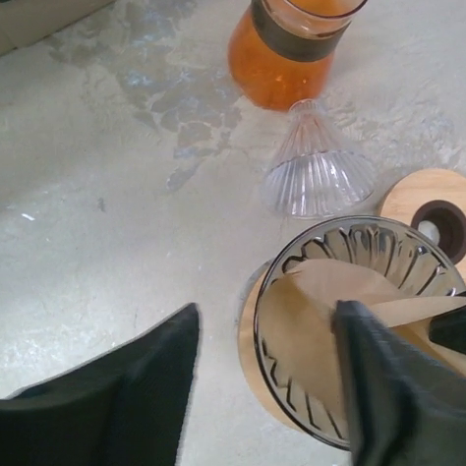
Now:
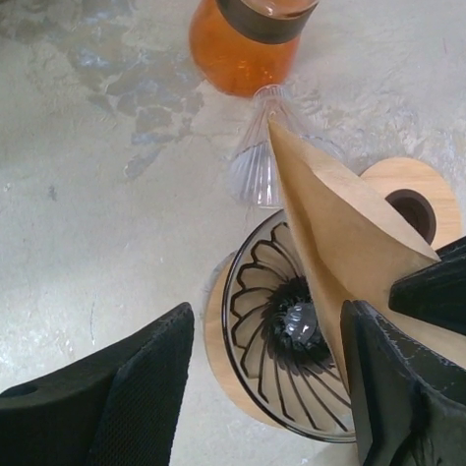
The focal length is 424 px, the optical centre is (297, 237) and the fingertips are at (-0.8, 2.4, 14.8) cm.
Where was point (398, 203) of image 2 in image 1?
[431, 214]
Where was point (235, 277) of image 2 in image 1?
[267, 288]
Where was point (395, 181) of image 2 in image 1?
[429, 192]
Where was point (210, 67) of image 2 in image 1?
[248, 83]
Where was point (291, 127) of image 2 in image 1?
[324, 142]
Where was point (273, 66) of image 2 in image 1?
[308, 82]
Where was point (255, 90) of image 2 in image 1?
[290, 105]
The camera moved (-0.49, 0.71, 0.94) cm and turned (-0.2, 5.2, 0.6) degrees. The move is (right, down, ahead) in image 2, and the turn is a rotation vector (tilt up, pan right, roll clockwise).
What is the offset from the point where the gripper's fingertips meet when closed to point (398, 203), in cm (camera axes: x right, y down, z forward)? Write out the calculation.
Match in image 1: (431, 214)
Lens distortion: small
Without the rotation = (431, 214) rotated by (0.2, -5.2, -0.6) degrees = (390, 212)
Parallax in y = 212 - 203 = 9 px, too small to triangulate
Depth by eye ~ 38.8 cm
Right of the camera = (x - centre x) * depth / focal length = (398 - 297) * 38.8 / 424 = 9.2 cm
Down from the camera = (y - centre y) * depth / focal length = (203 - 237) * 38.8 / 424 = -3.1 cm
Offset = (right, down, depth) - fingertips = (9.2, -3.1, 38.8) - (-0.8, 2.4, 14.8) = (10.0, -5.5, 24.0) cm
Is that point where the fingertips would close? no
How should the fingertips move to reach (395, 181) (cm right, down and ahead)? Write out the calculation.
Match in image 1: (429, 192)
Lens distortion: small
Without the rotation = (429, 192) rotated by (0.2, -5.2, -0.6) degrees = (387, 190)
Parallax in y = 190 - 181 = 9 px, too small to triangulate
Depth by eye ~ 37.8 cm
Right of the camera = (x - centre x) * depth / focal length = (395 - 297) * 37.8 / 424 = 8.7 cm
Down from the camera = (y - centre y) * depth / focal length = (181 - 237) * 37.8 / 424 = -5.0 cm
Offset = (right, down, depth) - fingertips = (8.7, -5.0, 37.8) - (-0.8, 2.4, 14.8) = (9.5, -7.4, 23.0) cm
Is that point where the fingertips would close? no
